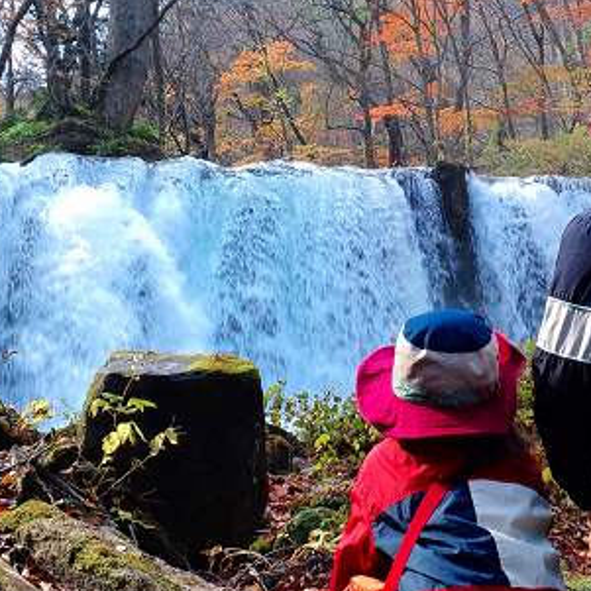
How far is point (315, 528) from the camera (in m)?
4.832
